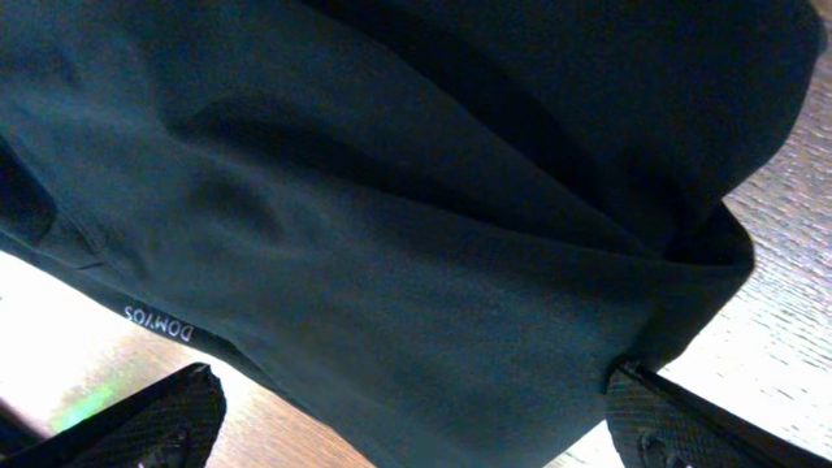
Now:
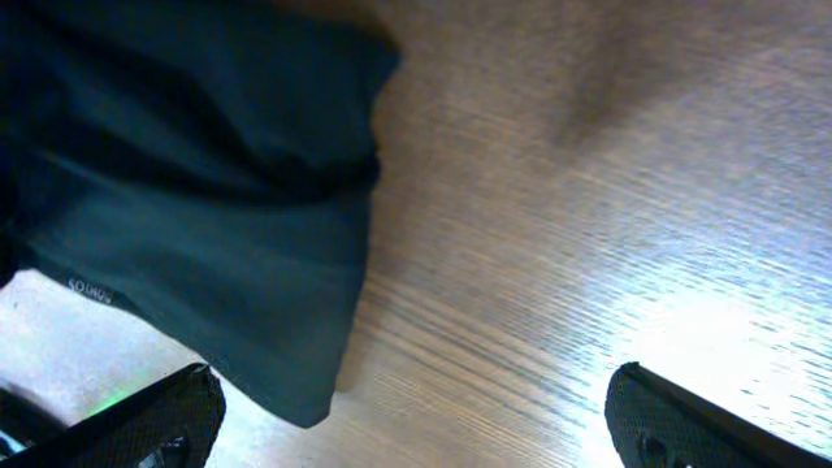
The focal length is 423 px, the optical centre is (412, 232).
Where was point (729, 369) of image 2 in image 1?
out of view
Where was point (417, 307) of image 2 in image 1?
hidden
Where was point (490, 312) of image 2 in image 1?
hidden
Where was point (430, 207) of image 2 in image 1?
hidden
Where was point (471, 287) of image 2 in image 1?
hidden
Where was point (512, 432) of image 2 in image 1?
out of view
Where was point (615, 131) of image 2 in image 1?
out of view
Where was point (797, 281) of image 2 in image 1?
out of view
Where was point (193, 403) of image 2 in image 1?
on the gripper
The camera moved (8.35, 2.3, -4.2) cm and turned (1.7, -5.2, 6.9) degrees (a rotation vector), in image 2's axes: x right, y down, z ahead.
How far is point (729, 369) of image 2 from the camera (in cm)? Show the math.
Match in image 1: out of view, so can't triangulate
Depth ≈ 13.3 cm
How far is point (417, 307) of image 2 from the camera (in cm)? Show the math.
Match in image 1: hidden, so can't triangulate
Depth ≈ 17.2 cm
